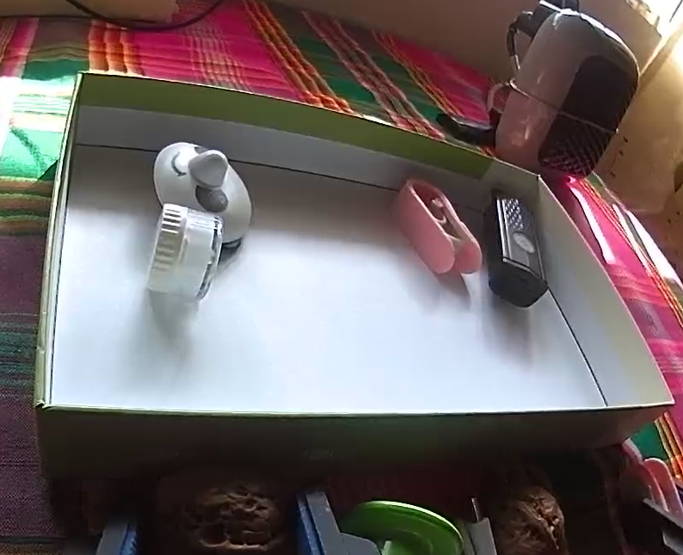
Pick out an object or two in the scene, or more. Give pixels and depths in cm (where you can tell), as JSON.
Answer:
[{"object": "brown walnut", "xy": [223, 529], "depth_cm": 9.7}, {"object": "black remote", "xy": [515, 249], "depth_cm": 23.6}, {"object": "clear round jar", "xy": [184, 249]}, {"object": "white mouse-like gadget", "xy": [201, 181], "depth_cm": 17.5}, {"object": "green-rimmed box", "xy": [330, 417], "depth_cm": 11.4}, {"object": "pink clip", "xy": [438, 224], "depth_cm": 22.8}]

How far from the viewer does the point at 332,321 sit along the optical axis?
0.185 m

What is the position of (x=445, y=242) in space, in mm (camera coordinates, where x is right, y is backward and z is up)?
(45, -224, 16)

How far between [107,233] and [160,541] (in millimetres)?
109

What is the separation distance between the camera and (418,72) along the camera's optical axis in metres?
0.469

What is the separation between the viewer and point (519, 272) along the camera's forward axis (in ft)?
0.749

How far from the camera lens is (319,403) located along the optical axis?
0.520 feet

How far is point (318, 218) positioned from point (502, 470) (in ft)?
0.404

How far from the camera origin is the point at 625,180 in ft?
2.439

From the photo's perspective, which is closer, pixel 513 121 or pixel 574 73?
pixel 574 73

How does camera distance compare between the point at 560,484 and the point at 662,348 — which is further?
the point at 662,348

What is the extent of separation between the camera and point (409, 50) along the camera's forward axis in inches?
20.59

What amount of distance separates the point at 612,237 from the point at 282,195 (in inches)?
12.22

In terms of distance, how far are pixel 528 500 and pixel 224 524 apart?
0.093m

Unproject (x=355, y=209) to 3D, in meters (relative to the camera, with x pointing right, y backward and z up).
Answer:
(0.007, -0.239, 0.031)

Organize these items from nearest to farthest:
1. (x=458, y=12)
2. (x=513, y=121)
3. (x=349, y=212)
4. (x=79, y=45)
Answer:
(x=349, y=212) < (x=79, y=45) < (x=513, y=121) < (x=458, y=12)

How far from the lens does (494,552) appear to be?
5.16 inches

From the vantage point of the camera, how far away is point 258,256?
19.2 centimetres
